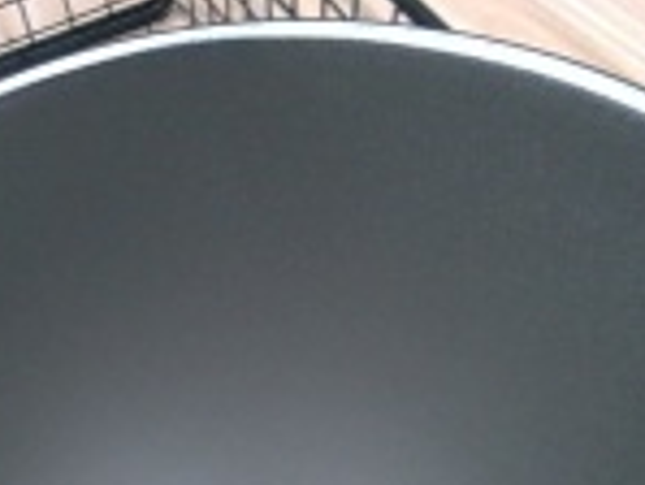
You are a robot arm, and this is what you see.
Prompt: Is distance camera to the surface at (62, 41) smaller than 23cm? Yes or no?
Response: No

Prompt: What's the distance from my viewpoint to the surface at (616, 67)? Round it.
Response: 28cm

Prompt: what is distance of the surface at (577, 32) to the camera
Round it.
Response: 29cm

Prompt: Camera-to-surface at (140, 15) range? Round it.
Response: 29cm

